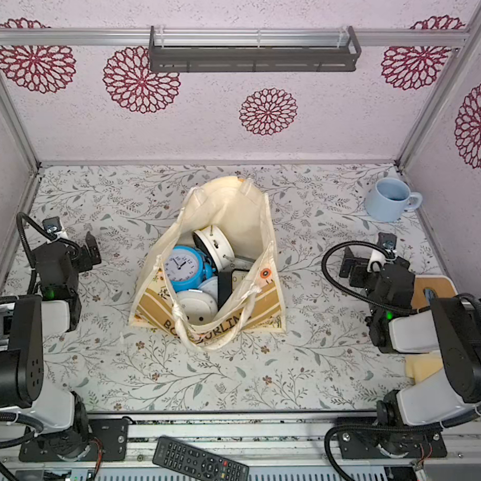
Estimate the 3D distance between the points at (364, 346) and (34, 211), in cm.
92.4
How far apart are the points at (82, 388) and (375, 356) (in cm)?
63.8
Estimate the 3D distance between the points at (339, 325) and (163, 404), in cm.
43.1
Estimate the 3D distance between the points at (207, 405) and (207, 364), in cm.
8.0
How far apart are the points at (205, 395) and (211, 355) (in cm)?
8.1
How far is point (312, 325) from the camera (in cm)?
90.6
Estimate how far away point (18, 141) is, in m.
1.171
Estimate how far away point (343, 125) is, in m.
1.175
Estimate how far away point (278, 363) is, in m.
0.851
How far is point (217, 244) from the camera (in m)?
0.866
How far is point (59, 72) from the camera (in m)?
1.030
